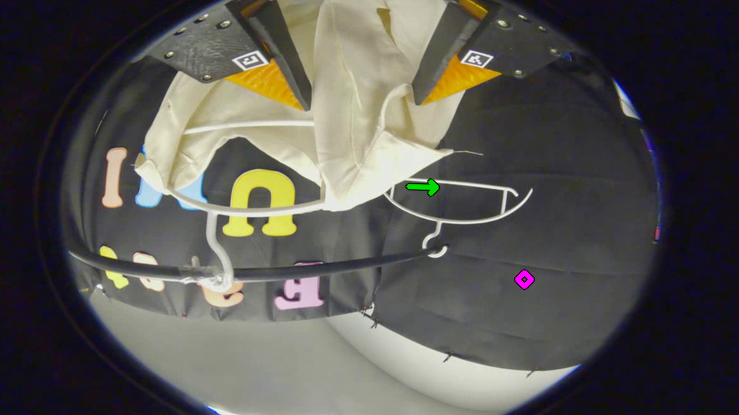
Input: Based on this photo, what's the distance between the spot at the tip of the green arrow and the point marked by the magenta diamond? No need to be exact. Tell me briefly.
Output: roughly 641 millimetres
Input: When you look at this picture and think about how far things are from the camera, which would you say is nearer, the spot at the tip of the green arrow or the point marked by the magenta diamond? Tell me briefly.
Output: The point marked by the magenta diamond, I think.
